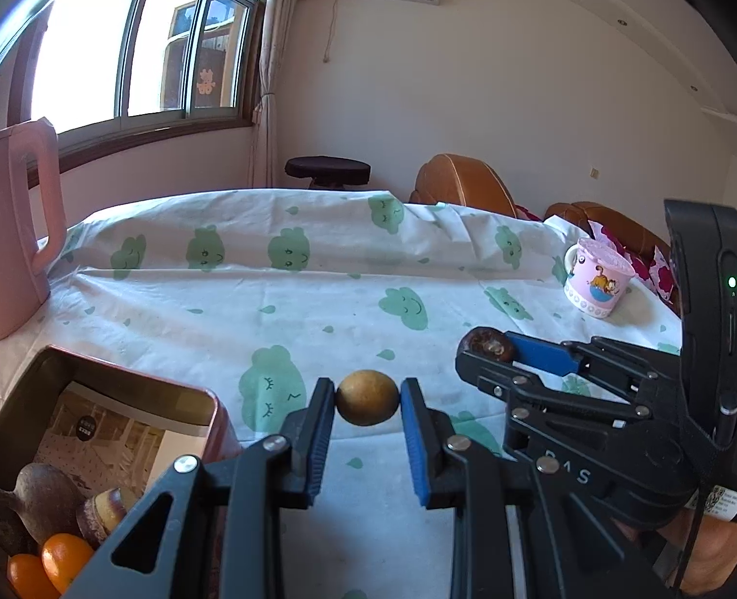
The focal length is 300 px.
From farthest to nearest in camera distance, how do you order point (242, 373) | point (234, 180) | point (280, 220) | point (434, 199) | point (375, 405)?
1. point (234, 180)
2. point (434, 199)
3. point (280, 220)
4. point (242, 373)
5. point (375, 405)

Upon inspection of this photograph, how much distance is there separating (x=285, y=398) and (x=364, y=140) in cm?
235.9

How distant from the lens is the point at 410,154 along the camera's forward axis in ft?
7.080

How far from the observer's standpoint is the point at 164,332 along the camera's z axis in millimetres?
192

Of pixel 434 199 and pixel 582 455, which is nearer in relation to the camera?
pixel 582 455

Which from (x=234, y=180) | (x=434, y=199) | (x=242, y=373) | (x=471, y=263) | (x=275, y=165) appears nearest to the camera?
(x=242, y=373)

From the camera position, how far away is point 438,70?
175.3cm

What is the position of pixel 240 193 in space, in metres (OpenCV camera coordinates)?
(-0.150, -0.125, 0.310)

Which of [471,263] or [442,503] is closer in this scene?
[442,503]

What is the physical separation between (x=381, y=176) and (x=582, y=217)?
1.709 metres

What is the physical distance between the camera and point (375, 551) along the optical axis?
10.2cm

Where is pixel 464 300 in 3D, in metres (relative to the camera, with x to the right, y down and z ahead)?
(0.100, 0.001, 0.300)

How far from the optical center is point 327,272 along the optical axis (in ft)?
0.992

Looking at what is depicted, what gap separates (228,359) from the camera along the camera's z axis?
0.186 meters

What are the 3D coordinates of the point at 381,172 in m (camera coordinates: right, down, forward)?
(0.104, -1.028, 2.255)

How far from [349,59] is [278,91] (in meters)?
0.625

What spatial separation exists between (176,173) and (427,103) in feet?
6.017

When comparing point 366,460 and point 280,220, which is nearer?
point 366,460

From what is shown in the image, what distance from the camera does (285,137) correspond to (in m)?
2.104

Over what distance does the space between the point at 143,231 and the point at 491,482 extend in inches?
14.37

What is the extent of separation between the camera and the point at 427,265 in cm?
33.1

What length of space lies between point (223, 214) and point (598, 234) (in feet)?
8.063

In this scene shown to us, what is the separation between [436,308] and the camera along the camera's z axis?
27.9 centimetres
